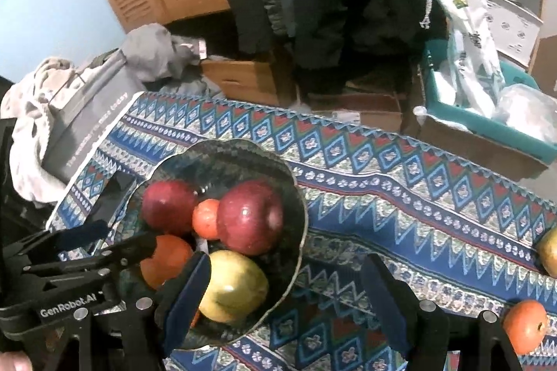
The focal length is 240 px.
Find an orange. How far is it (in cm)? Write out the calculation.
Location: (205, 212)
Edges: (204, 238), (205, 199)
Size in the image = sqrt((205 - 204)**2 + (238 - 199)**2) = 39 px
True size ~ 4.2 cm
Depth = focal length * true size / size in the image = 240 * 4.2 / 39 = 25.8 cm
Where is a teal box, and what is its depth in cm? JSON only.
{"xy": [435, 50], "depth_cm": 39.0}
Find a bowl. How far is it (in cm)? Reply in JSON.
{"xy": [212, 165], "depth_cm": 32.4}
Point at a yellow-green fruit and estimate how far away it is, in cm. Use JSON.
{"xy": [237, 287], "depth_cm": 17.8}
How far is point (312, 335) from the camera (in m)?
0.176
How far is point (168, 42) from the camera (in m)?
0.601
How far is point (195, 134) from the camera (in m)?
0.363
